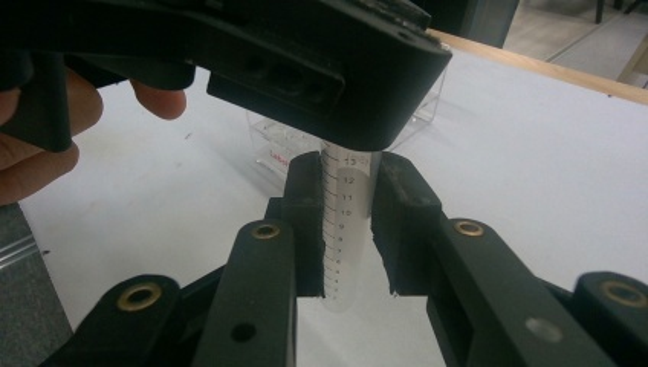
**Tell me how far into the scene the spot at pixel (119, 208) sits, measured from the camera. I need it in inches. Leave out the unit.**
9.5

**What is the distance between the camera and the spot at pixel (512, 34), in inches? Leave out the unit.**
95.0

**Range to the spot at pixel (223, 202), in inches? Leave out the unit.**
9.6

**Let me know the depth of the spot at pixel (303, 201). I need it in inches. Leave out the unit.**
3.0

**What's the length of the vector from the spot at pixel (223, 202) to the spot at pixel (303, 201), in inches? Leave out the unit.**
7.2

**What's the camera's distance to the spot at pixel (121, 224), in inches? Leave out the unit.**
9.1

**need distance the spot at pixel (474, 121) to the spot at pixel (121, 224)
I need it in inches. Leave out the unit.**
12.4

